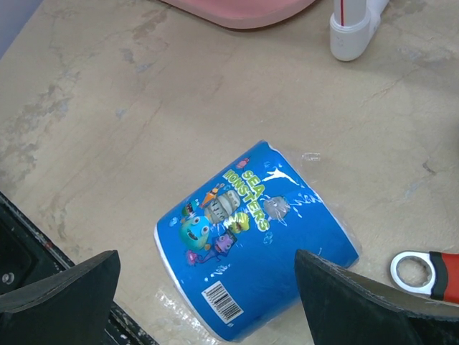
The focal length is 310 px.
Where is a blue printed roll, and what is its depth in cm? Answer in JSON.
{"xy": [254, 238], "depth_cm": 18.2}
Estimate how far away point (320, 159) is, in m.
0.292
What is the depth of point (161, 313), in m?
0.300
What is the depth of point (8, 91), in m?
0.521
